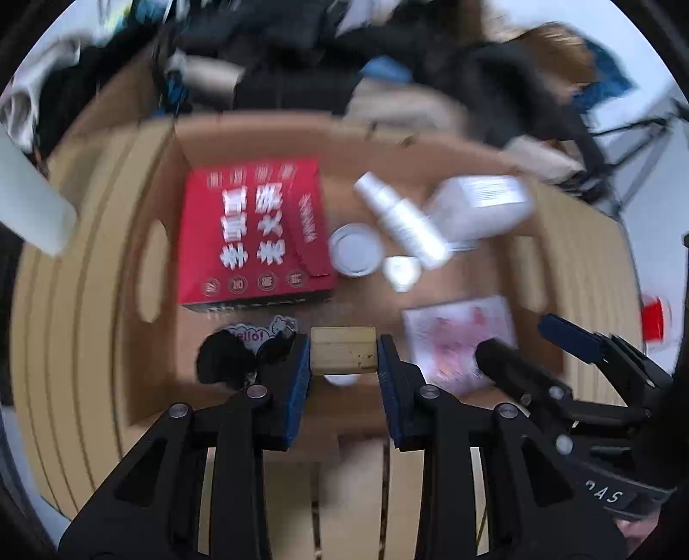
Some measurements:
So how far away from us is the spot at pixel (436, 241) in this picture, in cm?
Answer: About 19.4 centimeters
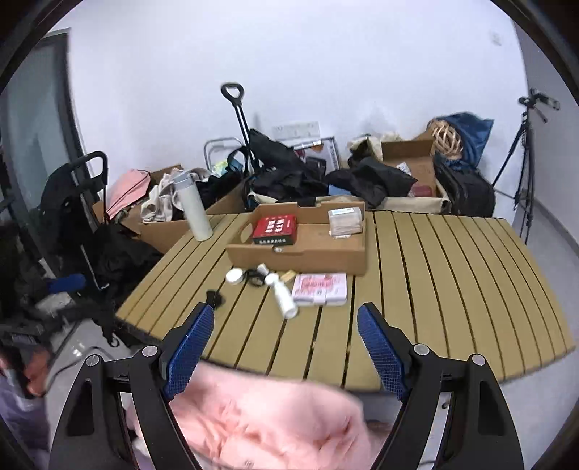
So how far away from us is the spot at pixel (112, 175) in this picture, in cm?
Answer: About 145.0 centimeters
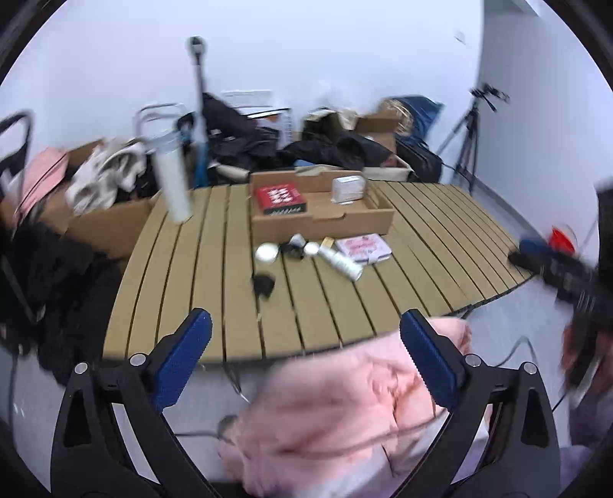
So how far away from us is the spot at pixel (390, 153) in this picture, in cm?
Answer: About 73.8 centimeters
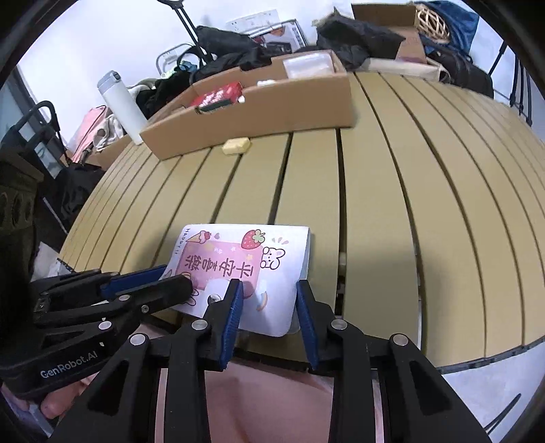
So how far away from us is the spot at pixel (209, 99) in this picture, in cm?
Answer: About 33.7 centimeters
